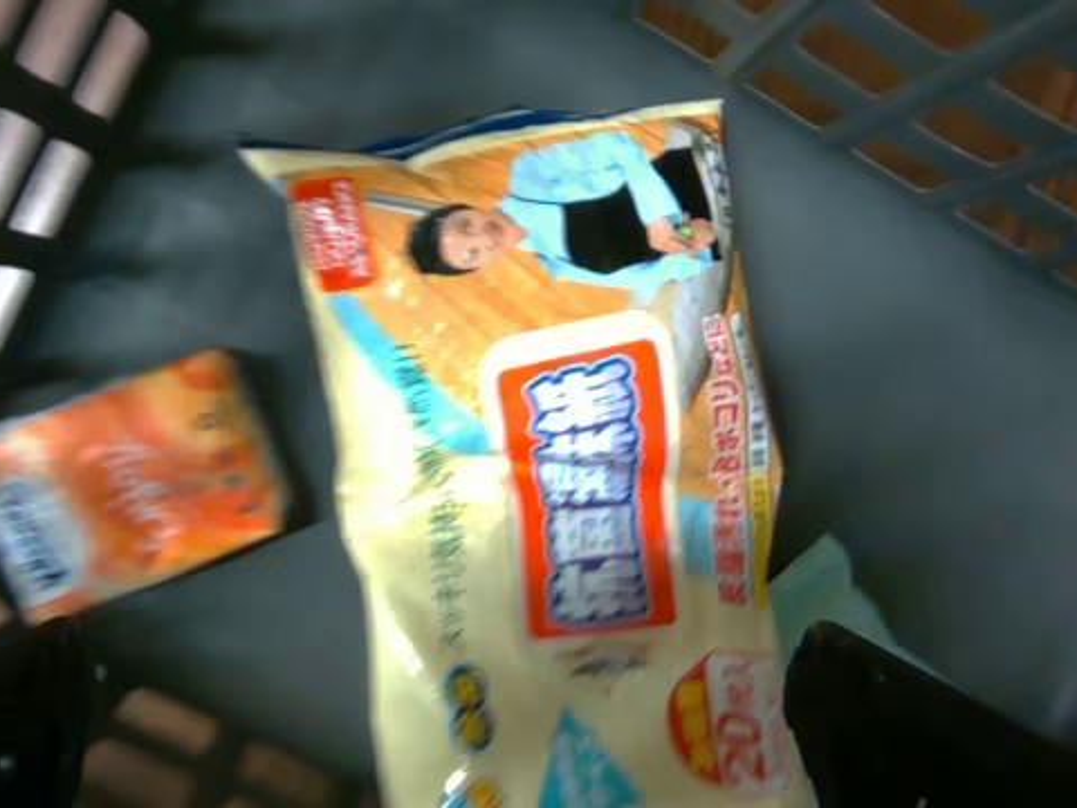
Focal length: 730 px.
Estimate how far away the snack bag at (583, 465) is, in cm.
19.7
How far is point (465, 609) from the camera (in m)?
0.188
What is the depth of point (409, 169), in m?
0.175
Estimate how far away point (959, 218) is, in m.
0.210
